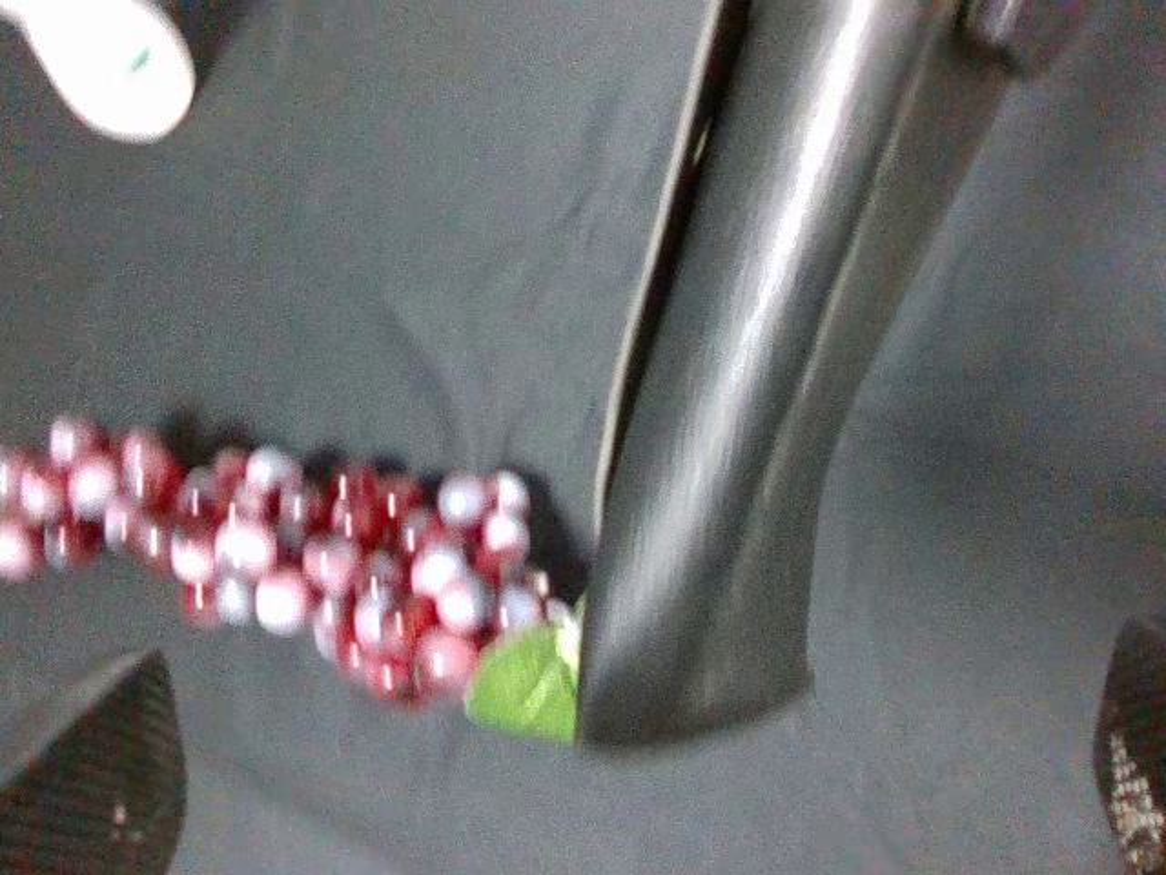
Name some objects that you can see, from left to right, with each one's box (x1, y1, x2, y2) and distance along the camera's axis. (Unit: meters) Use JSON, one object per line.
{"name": "white plastic spoon", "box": [0, 0, 195, 142], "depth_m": 0.466}
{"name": "black plastic handle", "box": [579, 0, 1007, 744], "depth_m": 0.134}

